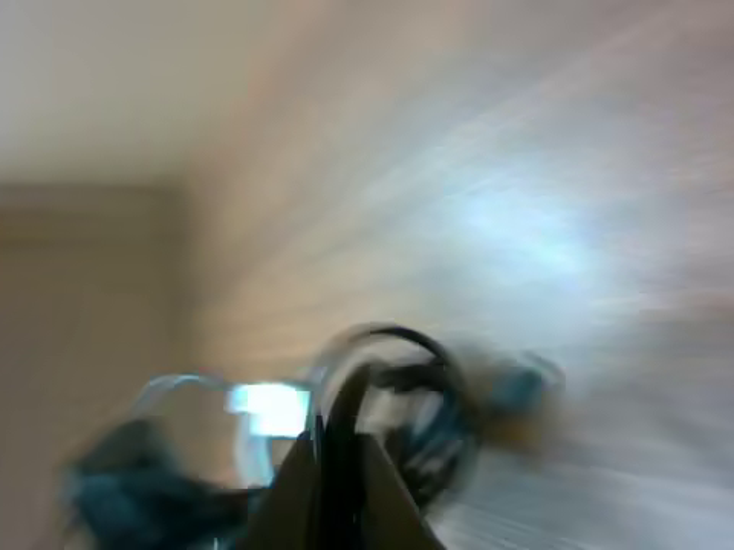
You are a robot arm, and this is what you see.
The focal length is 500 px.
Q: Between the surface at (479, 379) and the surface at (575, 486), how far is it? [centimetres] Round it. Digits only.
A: 9
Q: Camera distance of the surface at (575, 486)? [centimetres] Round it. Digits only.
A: 31
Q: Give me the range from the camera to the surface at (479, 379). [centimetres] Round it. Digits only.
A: 36
